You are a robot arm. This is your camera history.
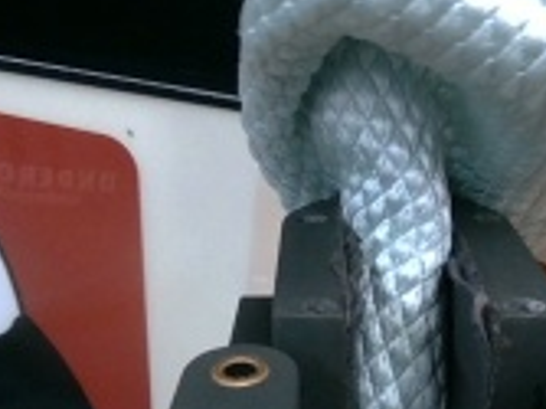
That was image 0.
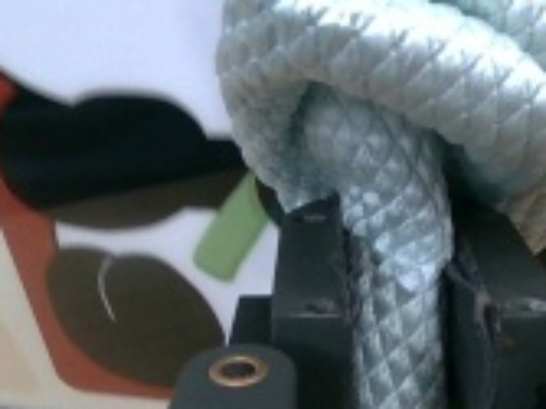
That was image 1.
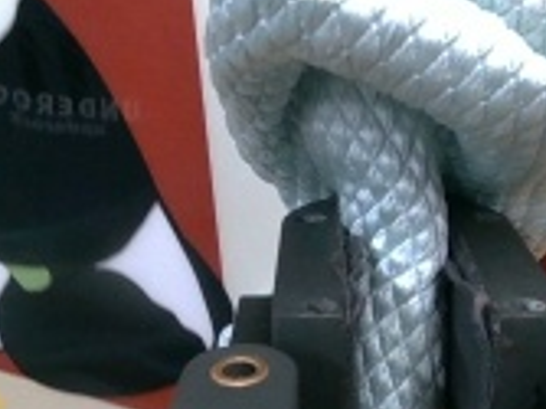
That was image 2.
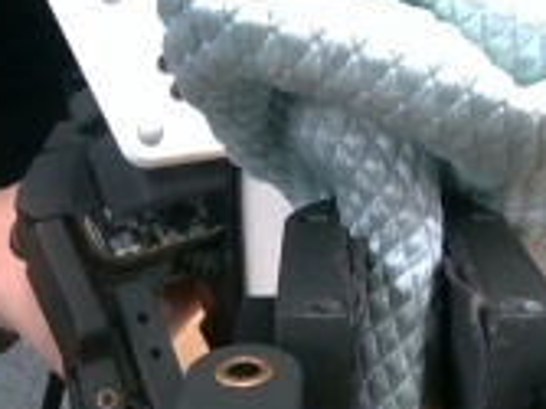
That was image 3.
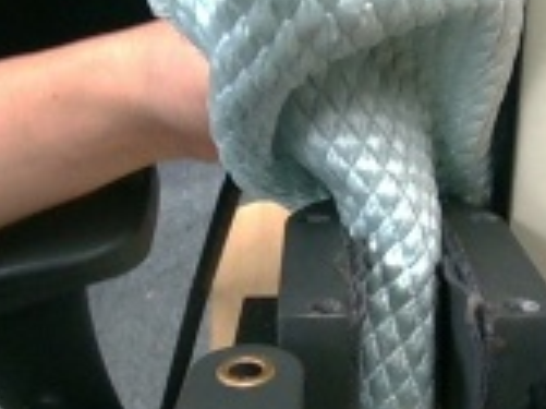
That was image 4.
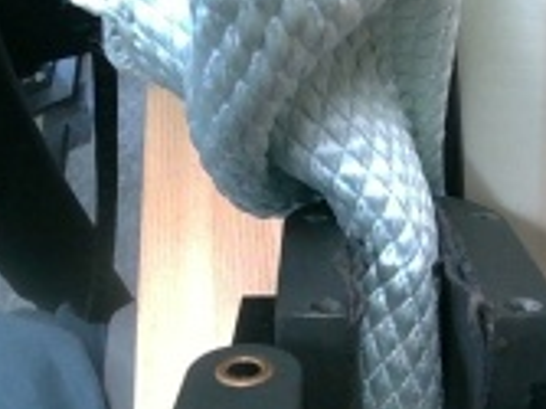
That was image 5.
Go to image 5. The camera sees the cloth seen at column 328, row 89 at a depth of 0.085 metres.
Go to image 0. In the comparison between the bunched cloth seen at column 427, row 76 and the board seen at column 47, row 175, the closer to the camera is the bunched cloth.
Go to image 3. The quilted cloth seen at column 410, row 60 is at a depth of 0.075 metres.
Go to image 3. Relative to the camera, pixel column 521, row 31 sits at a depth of 0.077 metres.
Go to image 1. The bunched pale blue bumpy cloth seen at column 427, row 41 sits 0.071 metres from the camera.
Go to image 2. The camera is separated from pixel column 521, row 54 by 0.071 metres.
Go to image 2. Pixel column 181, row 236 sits 0.130 metres from the camera.
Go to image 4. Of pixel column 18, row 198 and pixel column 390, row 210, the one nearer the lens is pixel column 390, row 210.
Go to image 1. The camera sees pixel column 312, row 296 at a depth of 0.073 metres.
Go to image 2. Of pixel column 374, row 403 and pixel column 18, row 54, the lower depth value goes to pixel column 374, row 403.
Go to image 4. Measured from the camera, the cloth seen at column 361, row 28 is 0.077 metres away.
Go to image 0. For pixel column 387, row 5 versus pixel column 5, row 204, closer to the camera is pixel column 387, row 5.
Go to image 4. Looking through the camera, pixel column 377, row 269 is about 0.084 metres away.
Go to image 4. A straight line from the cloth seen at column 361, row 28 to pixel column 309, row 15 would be 0.006 metres long.
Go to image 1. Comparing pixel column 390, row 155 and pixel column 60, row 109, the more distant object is pixel column 60, row 109.
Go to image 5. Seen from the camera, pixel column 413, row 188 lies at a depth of 0.086 metres.
